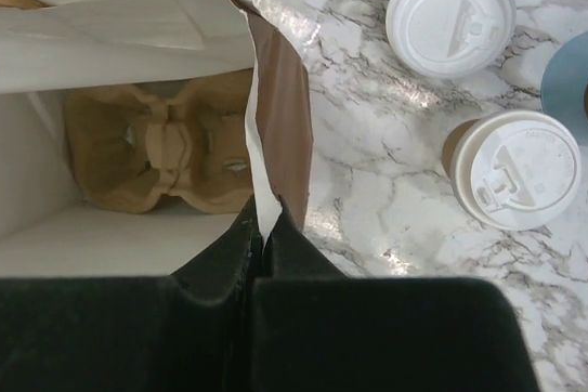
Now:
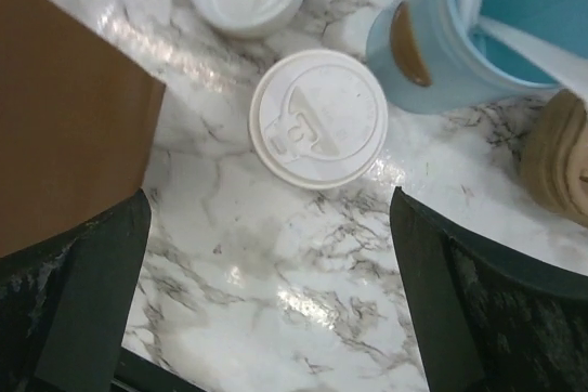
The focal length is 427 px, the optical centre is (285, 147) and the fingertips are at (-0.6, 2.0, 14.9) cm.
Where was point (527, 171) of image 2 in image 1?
out of view
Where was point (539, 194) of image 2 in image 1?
out of view
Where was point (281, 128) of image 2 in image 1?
[487, 181]
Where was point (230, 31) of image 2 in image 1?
[420, 71]
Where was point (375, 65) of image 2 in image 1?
[550, 99]
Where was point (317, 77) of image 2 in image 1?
[523, 138]
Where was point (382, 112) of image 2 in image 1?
[579, 170]
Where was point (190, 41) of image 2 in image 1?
[376, 72]
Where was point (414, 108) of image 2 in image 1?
out of view
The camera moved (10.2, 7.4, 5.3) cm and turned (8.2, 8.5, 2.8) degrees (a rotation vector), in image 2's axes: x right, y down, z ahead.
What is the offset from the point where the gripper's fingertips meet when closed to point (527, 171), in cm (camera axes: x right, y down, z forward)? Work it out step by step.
In image 1: out of view, so can't triangulate
Depth ≈ 32.9 cm
Right of the camera ≈ 18.9 cm
Down from the camera ≈ 1.9 cm
From the fingertips = (right, down, depth) − fingertips = (18.9, 1.9, 32.9) − (-0.6, 2.0, 14.9) = (19.5, -0.1, 18.0) cm
Would the fingertips close on that exact spot? no
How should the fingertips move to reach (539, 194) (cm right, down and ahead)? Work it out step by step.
In image 1: out of view, so can't triangulate
Depth ≈ 31.8 cm
Right of the camera ≈ 19.2 cm
Down from the camera ≈ 3.5 cm
From the fingertips = (right, down, depth) − fingertips = (19.2, 3.5, 31.8) − (-0.6, 2.0, 14.9) = (19.8, 1.5, 16.9) cm
Would the fingertips close on that exact spot? no
